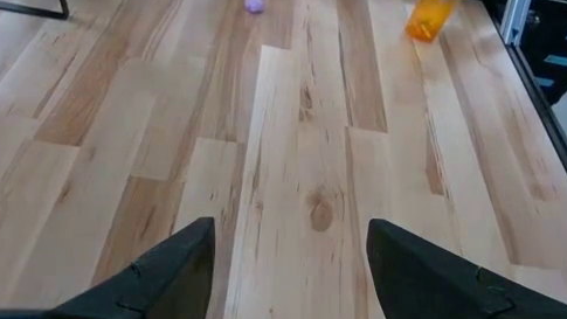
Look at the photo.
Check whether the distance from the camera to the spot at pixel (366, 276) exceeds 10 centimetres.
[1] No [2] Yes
[2]
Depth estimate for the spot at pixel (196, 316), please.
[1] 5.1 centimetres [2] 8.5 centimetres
[2]
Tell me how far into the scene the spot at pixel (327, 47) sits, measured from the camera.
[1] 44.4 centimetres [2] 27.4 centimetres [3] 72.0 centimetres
[1]
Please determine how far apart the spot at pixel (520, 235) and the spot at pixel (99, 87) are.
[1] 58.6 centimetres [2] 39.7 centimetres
[2]
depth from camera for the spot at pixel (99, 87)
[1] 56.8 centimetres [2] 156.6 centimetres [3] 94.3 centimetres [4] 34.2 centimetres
[4]
